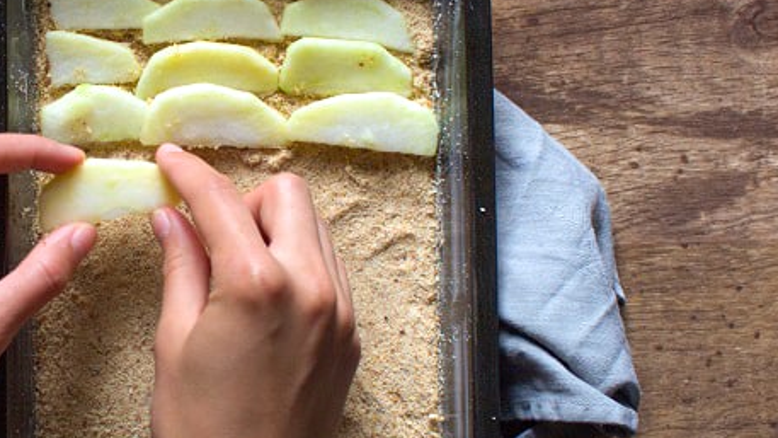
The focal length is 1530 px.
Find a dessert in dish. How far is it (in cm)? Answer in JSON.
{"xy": [249, 125], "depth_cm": 66.7}
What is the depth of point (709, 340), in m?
0.72
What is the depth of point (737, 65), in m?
0.73
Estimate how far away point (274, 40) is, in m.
0.68
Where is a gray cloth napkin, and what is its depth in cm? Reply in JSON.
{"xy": [542, 190], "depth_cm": 69.4}
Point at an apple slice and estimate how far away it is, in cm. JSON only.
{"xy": [211, 118], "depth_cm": 66.4}
